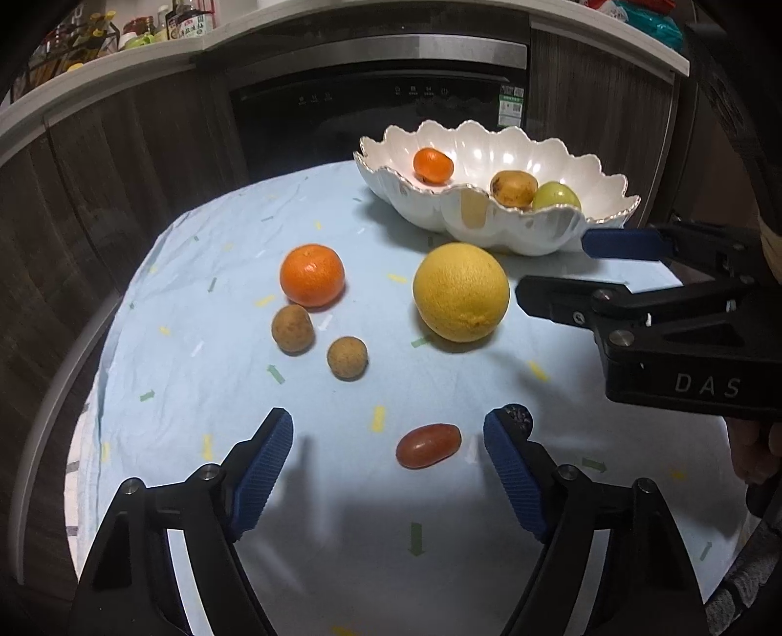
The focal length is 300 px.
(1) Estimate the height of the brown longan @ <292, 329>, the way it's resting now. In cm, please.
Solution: 2.0
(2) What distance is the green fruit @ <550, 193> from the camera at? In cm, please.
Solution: 21.3
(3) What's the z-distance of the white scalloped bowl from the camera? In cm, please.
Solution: 17.4
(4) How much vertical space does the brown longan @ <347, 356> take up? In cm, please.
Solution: 1.6
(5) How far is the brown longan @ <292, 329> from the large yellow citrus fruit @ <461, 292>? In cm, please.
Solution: 9.5
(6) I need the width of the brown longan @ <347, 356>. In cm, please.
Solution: 2.2
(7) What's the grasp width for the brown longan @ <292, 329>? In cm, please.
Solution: 2.5
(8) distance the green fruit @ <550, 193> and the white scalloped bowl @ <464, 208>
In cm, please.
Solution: 10.9
